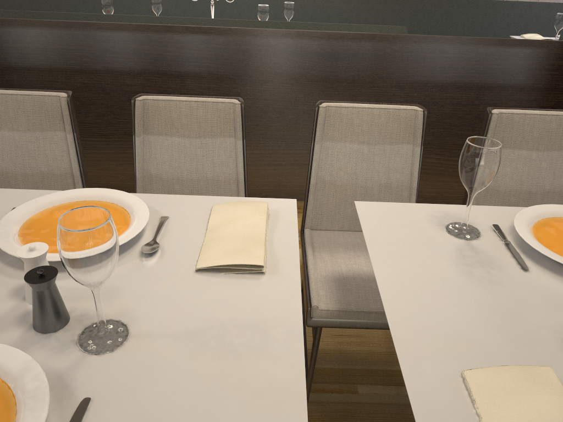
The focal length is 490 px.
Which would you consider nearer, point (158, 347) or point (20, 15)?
point (158, 347)

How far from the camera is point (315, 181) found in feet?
5.46

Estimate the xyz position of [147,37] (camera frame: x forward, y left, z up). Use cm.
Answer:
(250, 69, 79)

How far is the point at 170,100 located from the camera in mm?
1580

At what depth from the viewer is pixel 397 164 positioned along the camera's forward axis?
1.65 meters

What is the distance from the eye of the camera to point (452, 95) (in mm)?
2629

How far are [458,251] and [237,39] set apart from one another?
5.88 feet

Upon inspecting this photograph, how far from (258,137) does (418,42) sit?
3.22 ft

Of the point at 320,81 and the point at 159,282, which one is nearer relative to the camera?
the point at 159,282

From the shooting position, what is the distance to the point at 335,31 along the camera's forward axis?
260 cm

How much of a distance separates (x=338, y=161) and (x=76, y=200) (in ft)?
2.75

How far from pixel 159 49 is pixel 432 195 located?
175 cm

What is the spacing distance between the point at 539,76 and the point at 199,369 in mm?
2513

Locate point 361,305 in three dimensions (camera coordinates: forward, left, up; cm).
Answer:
(135, -22, -32)

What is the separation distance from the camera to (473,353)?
2.67 feet

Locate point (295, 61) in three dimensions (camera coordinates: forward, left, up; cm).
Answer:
(255, -7, 68)

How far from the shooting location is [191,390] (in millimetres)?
725

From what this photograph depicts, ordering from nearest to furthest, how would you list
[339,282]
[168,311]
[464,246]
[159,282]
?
[168,311] → [159,282] → [464,246] → [339,282]

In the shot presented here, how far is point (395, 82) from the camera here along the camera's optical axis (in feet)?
8.52

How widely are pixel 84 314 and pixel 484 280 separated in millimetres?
779

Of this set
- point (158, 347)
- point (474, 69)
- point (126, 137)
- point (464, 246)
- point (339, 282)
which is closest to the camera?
point (158, 347)

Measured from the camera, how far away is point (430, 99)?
2.64m
